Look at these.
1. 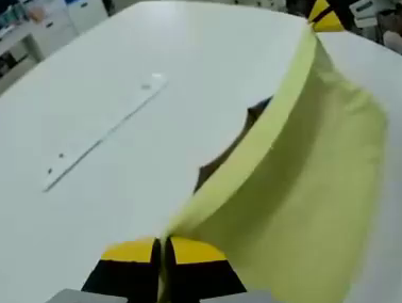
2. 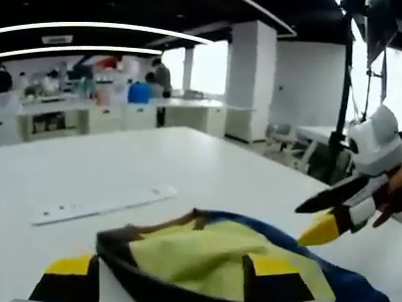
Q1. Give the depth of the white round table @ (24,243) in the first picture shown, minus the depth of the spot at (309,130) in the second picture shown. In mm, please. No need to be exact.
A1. -1720 mm

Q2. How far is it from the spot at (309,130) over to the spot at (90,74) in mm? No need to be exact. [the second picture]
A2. 5405 mm

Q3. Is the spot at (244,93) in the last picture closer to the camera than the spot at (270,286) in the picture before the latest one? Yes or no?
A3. no

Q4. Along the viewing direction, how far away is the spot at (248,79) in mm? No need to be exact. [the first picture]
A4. 377 mm

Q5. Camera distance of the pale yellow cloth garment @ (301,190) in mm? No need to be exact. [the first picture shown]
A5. 221 mm

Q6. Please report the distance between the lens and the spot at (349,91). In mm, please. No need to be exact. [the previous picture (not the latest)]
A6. 276 mm

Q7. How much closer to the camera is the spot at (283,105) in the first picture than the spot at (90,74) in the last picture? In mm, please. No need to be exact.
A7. 4763 mm

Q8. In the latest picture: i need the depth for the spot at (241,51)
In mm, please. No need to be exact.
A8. 3863 mm

